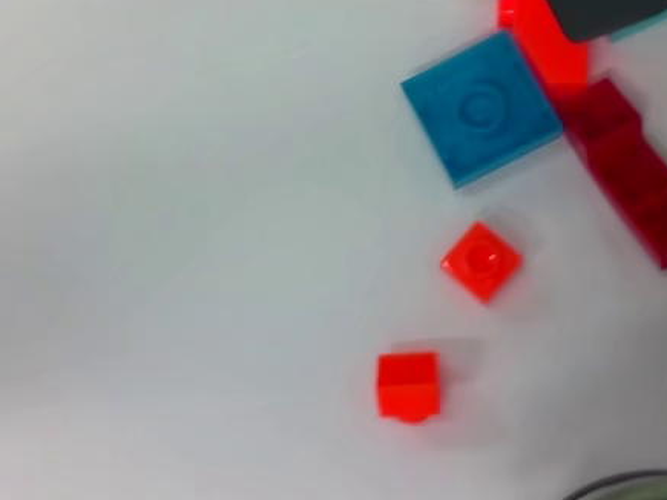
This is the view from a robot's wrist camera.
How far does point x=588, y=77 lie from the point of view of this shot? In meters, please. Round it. 0.24 meters
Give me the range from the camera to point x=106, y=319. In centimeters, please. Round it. 26 centimeters
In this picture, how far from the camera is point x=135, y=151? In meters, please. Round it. 0.27 meters
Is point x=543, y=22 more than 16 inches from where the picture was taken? No
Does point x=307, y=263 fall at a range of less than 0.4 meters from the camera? Yes
